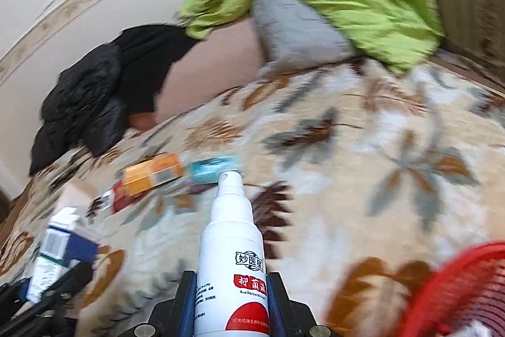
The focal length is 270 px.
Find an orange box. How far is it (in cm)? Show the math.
Location: (157, 170)
Edge pixels: (124, 184), (179, 161)
Size in pixels = √((179 - 124)² + (184 - 161)²) = 60 px
Actual size ≈ 10.2 cm
Distance from the camera = focal length × actual size / size in pixels = 270 × 10.2 / 60 = 45.9 cm
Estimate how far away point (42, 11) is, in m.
0.698
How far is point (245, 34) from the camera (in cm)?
69.4
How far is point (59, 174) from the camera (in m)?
0.748
